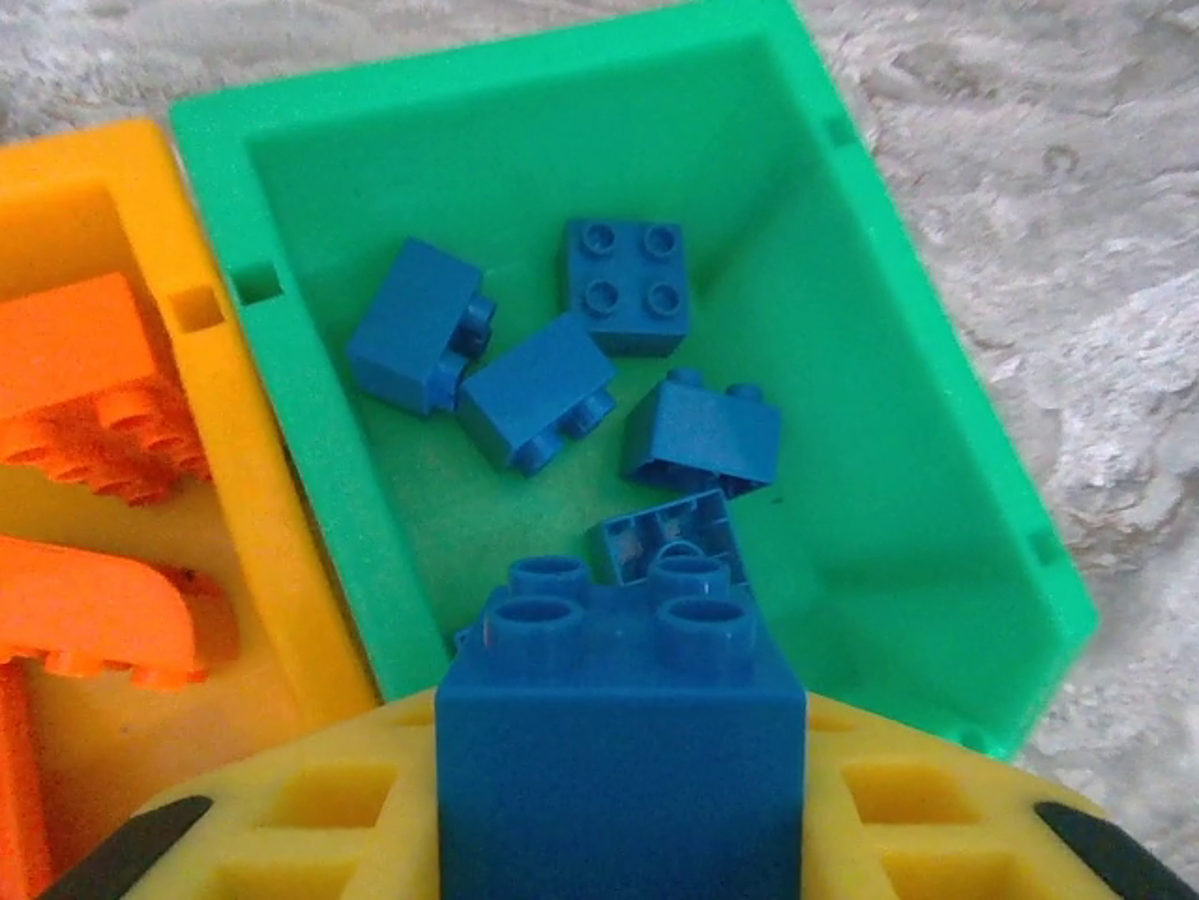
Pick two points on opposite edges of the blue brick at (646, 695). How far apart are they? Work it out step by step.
Real size ≈ 3.1 cm
Edge pixels: (439, 695), (804, 695)
Apparent size = 804 - 439 = 365 px
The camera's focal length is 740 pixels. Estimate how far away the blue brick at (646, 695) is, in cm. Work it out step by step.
Depth = focal length × real size / apparent size = 740 × 3.1 / 365 = 6.3 cm
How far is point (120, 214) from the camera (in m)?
0.113
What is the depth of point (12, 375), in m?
0.117
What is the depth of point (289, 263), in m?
0.117
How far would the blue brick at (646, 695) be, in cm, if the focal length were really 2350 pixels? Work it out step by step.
Depth = focal length × real size / apparent size = 2350 × 3.1 / 365 = 20.0 cm
